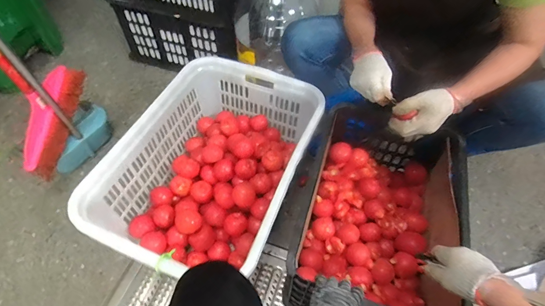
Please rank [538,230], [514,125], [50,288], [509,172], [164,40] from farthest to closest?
[164,40] > [509,172] > [538,230] > [50,288] > [514,125]

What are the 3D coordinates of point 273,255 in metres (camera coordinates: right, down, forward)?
(0.002, 0.276, 0.878)

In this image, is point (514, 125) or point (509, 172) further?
point (509, 172)

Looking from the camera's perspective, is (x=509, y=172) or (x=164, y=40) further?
(x=164, y=40)

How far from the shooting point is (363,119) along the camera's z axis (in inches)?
36.19

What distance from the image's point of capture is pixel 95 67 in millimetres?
1296

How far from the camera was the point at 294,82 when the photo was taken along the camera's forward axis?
876mm

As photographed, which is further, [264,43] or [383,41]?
[264,43]

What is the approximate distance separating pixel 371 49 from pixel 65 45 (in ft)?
4.258

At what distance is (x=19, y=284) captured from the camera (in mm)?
820

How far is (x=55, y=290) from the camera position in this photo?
81.1 centimetres

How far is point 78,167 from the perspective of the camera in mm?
1009

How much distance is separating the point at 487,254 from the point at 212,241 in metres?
0.741

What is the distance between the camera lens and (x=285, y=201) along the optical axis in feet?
3.144

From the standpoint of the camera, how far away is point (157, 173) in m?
0.895

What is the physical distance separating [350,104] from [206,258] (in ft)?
1.822

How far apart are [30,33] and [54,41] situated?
0.327 feet

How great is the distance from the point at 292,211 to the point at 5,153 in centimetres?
91.9

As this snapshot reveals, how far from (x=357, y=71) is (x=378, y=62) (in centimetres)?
4.9

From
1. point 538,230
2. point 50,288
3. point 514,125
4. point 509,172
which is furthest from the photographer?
point 509,172

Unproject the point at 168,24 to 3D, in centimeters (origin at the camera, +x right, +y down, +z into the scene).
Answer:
(-36.4, -45.0, 114.0)

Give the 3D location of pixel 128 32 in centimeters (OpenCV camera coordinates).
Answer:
(-54.3, -45.4, 122.9)

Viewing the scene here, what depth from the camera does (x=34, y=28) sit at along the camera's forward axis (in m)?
1.197
